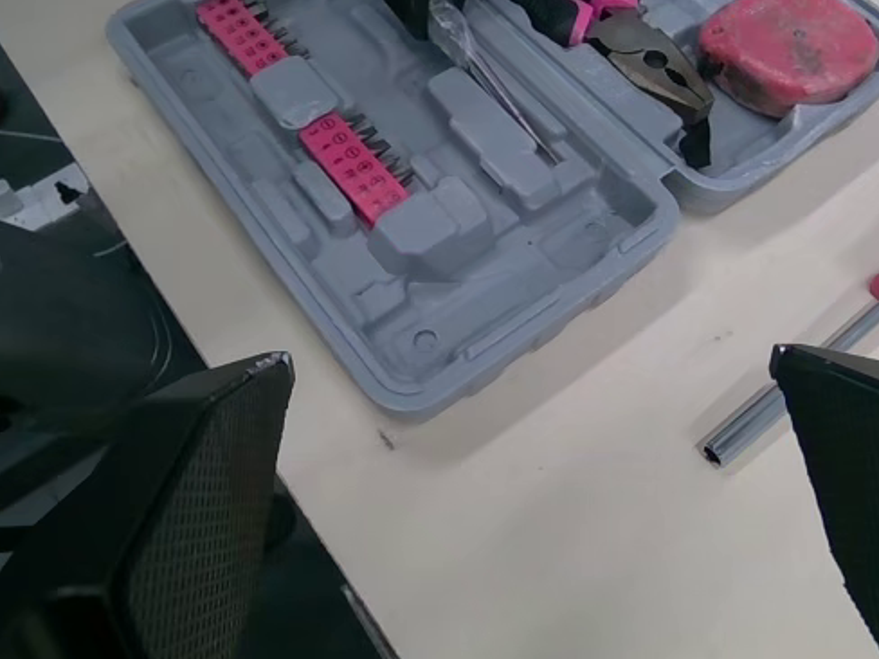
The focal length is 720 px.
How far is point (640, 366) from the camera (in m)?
0.229
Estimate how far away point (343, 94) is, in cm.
26.1
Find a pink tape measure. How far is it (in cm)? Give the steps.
Location: (786, 36)
Edge pixels: (721, 87), (854, 11)
Span in the image = √((854 - 721)² + (87 - 11)²) = 153 px
Real span ≈ 5.9 cm
Distance from the camera = focal length · real span / span in the image = 720 · 5.9 / 153 = 27.8 cm
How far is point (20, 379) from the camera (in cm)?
34.4
